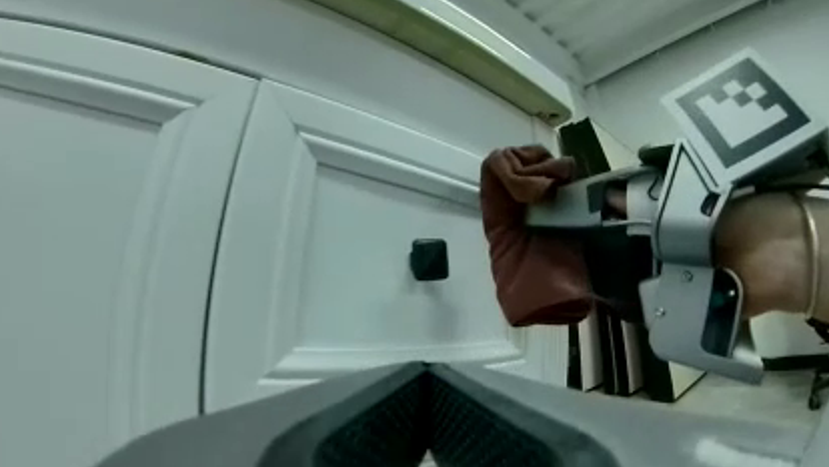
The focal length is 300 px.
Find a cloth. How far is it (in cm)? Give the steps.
Location: (541, 275)
Opposite edges: (522, 148), (545, 323)
Apparent size = sqrt((545 - 522)^2 + (323 - 148)^2) = 177 px
Real size ≈ 12.9 cm
Depth = focal length * real size / apparent size = 300 * 12.9 / 177 = 21.9 cm
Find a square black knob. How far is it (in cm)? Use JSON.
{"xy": [429, 261], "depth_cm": 22.0}
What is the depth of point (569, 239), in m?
0.20
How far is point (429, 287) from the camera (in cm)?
23.7
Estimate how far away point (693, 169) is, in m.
0.12
